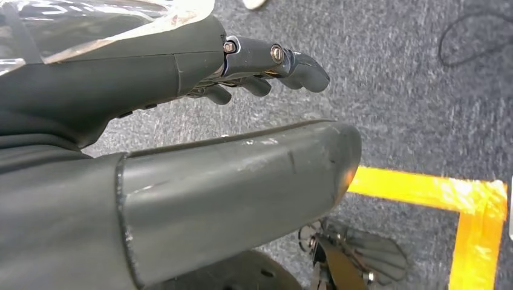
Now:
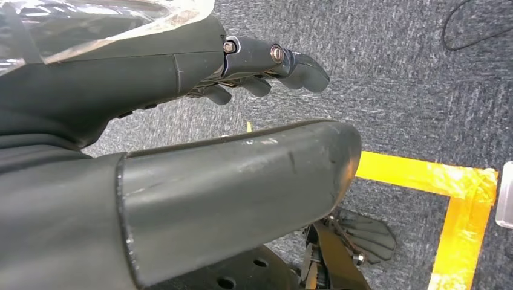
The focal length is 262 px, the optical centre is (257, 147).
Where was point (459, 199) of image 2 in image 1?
[469, 214]
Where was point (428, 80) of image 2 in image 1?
[427, 95]
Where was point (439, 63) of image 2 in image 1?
[438, 79]
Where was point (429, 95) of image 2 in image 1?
[430, 110]
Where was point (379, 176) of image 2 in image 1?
[385, 192]
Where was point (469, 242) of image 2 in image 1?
[484, 260]
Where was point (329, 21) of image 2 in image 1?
[328, 43]
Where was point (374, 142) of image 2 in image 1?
[378, 159]
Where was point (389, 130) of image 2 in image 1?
[392, 146]
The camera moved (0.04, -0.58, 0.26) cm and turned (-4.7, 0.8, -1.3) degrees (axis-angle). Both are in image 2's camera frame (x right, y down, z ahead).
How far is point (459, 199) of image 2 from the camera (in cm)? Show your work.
In image 1: (469, 214)
Lens distortion: small
Without the rotation = (469, 214) rotated by (4.7, -0.8, 1.3) degrees = (458, 196)
Shift in y = 196 - 199 = -3 px, too small to triangulate
Estimated depth ≈ 51.8 cm
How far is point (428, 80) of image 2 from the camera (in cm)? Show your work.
In image 1: (427, 95)
Lens distortion: small
Without the rotation = (427, 95) rotated by (4.7, -0.8, 1.3) degrees = (426, 77)
Shift in y = 77 - 80 = -3 px, too small to triangulate
Estimated depth ≈ 55.9 cm
